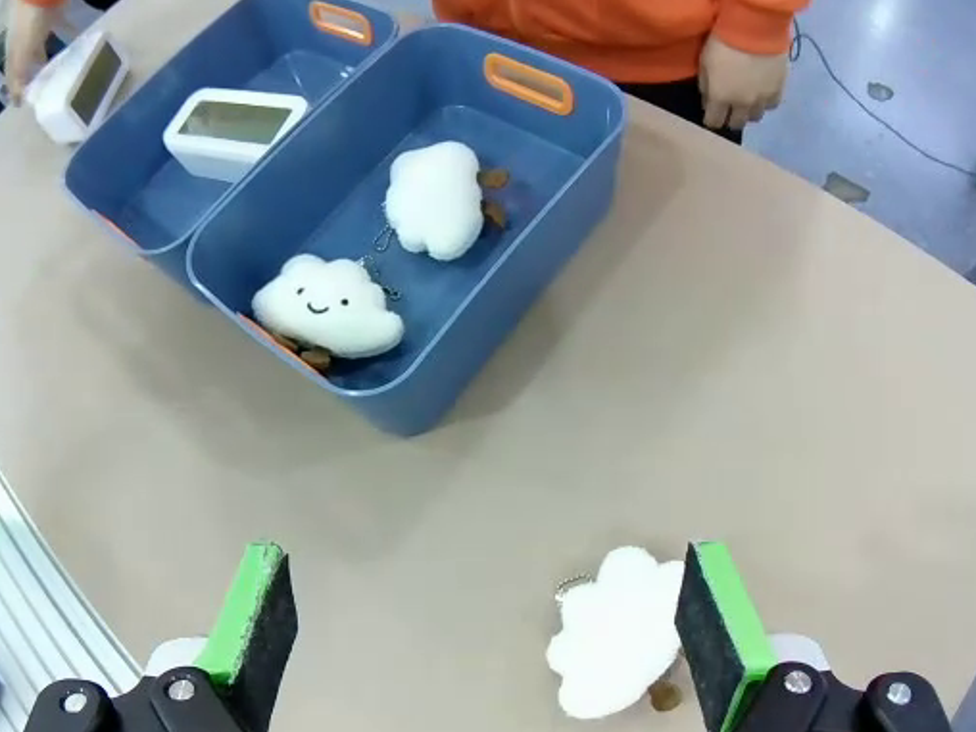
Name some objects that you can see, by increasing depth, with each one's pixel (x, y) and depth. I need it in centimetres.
white cloud plush keychain: [617, 636], 36.0 cm
white cloud plush keychain: [337, 308], 45.1 cm
white cloud plush keychain: [433, 202], 47.2 cm
blue plastic bin: [558, 127], 50.8 cm

